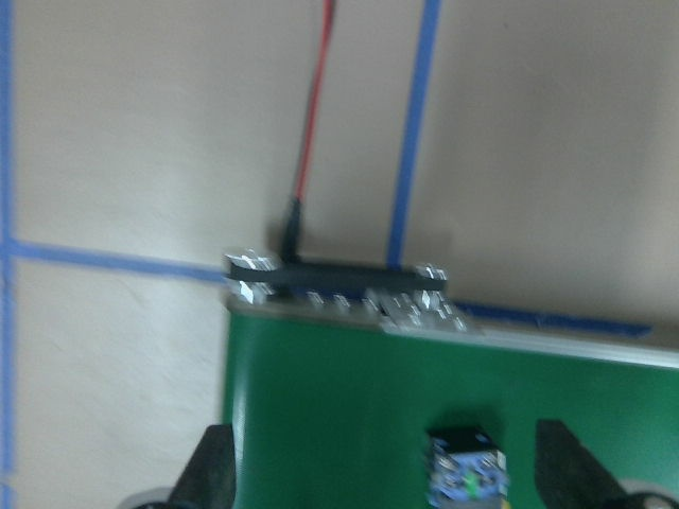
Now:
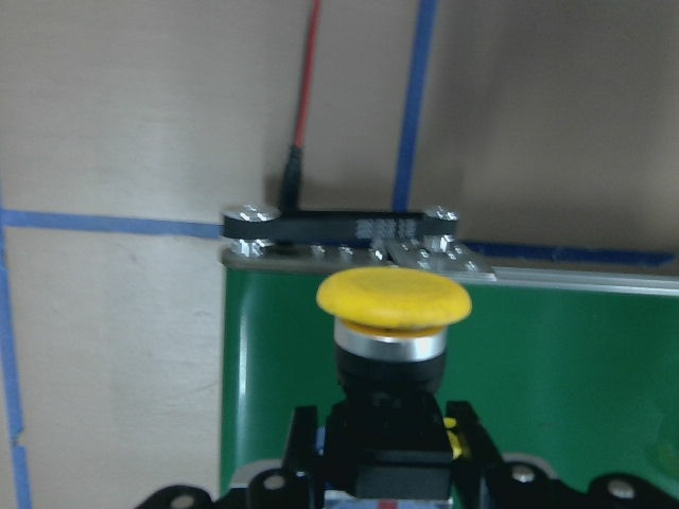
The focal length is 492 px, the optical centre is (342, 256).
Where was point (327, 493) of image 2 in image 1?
out of view
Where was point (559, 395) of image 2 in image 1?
hidden
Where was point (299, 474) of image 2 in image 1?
on the gripper
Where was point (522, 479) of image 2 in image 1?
on the gripper
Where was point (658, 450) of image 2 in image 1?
out of view
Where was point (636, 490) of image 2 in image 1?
on the gripper
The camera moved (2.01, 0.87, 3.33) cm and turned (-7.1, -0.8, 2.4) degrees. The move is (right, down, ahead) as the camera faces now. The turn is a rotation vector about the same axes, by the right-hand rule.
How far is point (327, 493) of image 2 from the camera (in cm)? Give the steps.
Same point in image 1: out of view, so can't triangulate
Estimated depth ≈ 13.0 cm
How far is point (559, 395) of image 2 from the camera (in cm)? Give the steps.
Same point in image 1: hidden, so can't triangulate
Estimated depth ≈ 26.6 cm
